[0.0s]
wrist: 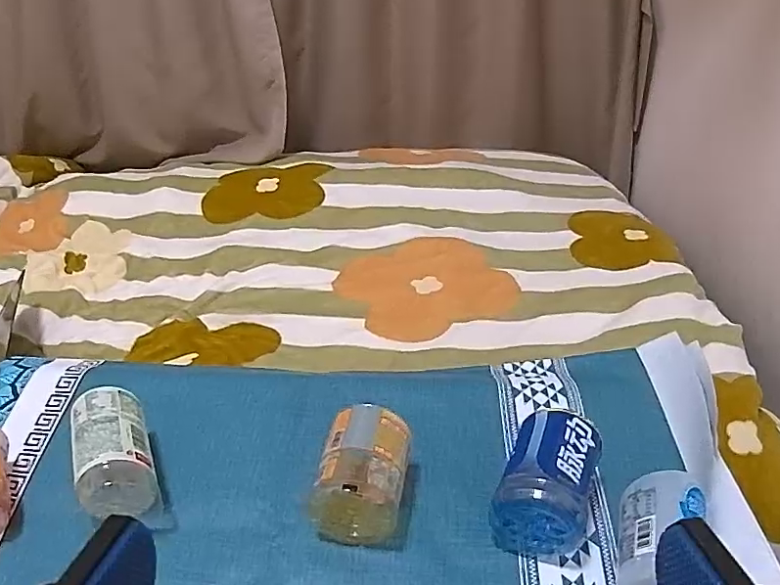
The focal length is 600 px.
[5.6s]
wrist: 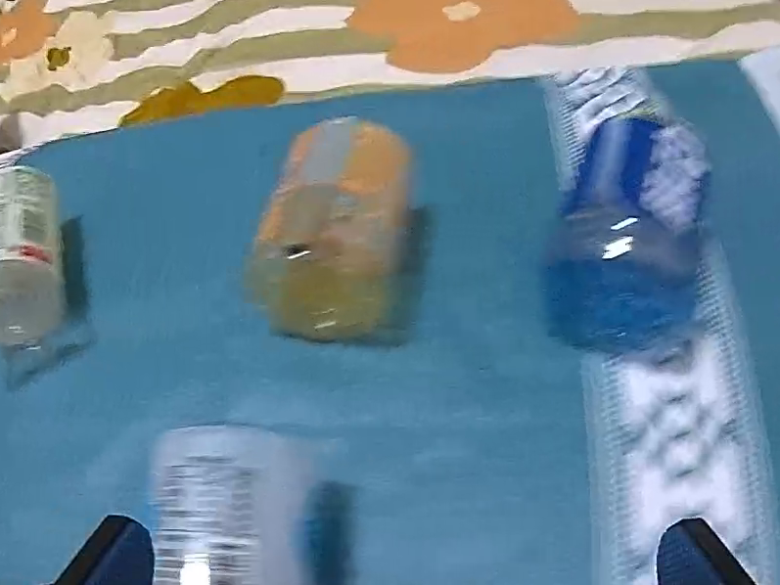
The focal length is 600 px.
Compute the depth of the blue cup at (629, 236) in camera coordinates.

~7.9 inches.

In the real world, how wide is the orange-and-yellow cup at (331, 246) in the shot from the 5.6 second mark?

~2.4 inches.

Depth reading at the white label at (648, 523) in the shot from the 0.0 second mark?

~13.5 inches.

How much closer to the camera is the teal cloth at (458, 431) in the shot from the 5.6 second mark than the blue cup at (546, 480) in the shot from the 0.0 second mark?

5.0 inches.

